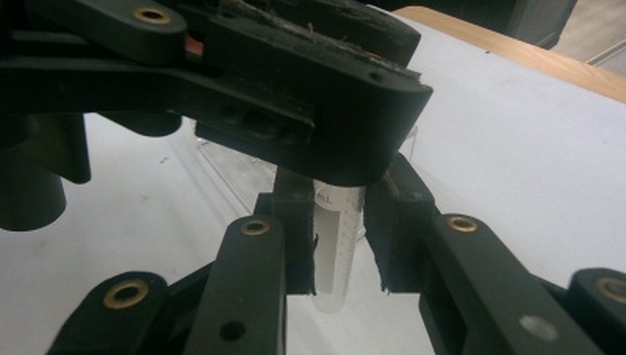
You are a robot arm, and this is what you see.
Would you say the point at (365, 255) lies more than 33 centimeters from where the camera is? No.
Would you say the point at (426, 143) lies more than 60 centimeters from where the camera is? No.
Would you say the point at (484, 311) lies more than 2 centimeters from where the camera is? Yes.
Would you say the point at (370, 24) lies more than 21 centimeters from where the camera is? No.
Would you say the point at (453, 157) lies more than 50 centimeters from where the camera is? No.
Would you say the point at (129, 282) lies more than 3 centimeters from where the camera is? Yes.
